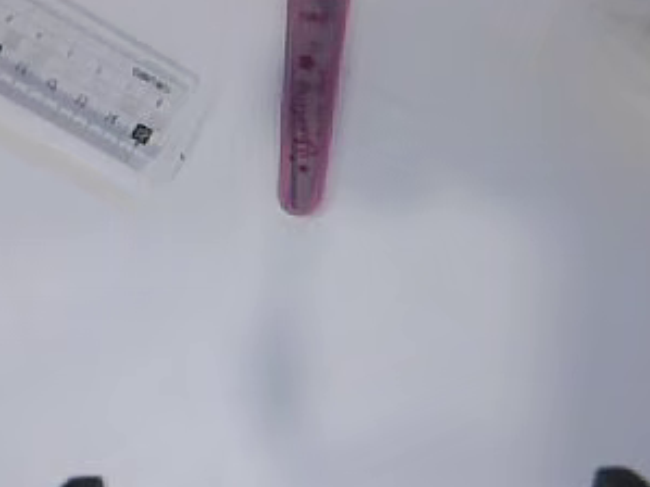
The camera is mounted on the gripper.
Operator: What's the camera depth reading for the counter at [409, 364]? Answer in cm.
Robot: About 33.0 cm.
Operator: Calculate the distance from the point at [331, 125] to the counter at [409, 364]. Answer in cm.
Robot: About 7.8 cm.
Operator: Work out how far the point at [409, 218] is from the camera's viewpoint. Answer in cm.
Robot: About 33.0 cm.
